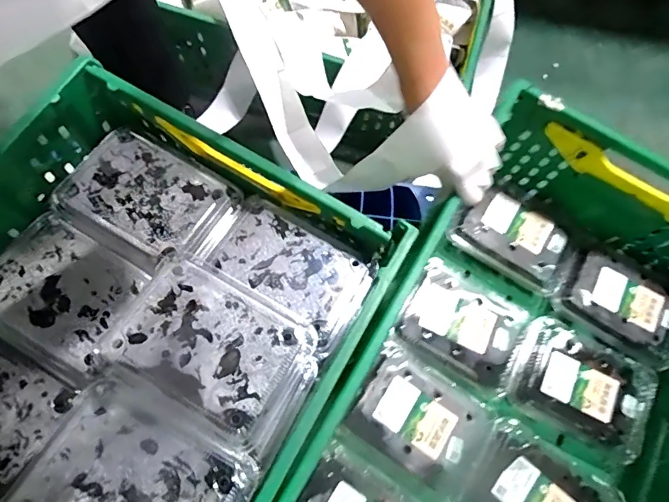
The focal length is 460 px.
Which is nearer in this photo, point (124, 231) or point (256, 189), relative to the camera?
point (124, 231)

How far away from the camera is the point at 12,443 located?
0.407 metres

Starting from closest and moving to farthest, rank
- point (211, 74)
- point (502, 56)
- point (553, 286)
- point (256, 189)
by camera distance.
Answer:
1. point (256, 189)
2. point (553, 286)
3. point (211, 74)
4. point (502, 56)

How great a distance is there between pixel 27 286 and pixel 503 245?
555mm

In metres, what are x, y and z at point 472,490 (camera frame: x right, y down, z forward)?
(0.161, 0.280, 0.538)

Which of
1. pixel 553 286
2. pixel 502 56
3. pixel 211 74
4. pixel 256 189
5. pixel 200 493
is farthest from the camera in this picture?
pixel 502 56

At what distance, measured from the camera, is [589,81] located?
3.291ft

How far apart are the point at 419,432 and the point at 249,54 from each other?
1.884 feet

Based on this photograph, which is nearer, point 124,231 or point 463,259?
point 124,231

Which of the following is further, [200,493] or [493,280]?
[493,280]

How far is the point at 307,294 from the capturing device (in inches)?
18.64

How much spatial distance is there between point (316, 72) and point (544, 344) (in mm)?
493

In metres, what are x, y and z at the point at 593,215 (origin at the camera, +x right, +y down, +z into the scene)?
(0.370, -0.051, 0.653)

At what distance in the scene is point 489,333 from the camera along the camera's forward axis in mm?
579

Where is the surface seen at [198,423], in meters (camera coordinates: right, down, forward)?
(-0.118, 0.150, 0.402)

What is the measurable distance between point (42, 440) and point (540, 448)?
1.767 feet

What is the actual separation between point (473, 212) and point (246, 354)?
380 mm

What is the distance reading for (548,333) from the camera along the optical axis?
59.9cm

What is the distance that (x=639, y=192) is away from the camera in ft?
1.857

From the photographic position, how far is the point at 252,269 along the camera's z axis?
47.7 centimetres

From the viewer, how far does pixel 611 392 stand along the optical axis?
0.568m

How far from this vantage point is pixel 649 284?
62.5 cm

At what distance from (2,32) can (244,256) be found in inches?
12.71
